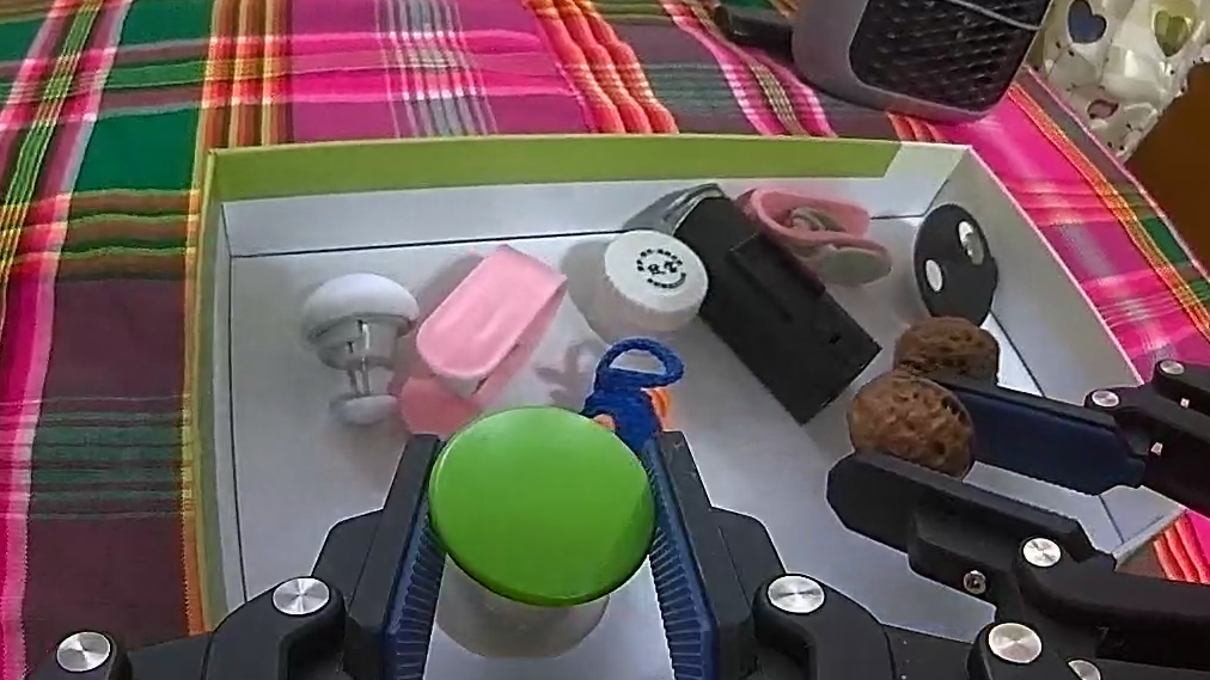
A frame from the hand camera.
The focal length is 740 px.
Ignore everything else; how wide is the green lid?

32 millimetres.

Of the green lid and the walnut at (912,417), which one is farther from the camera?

The walnut.

